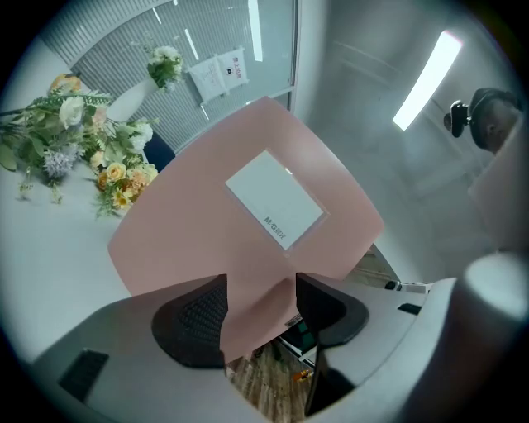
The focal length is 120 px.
Operator: I'm about to grab the white label. How wide is it?
Robot: 5.6 cm
Operator: Please report the distance between the lens and the white label.
Robot: 11.9 cm
Operator: Guess the length of the white label.
Robot: 8.9 cm
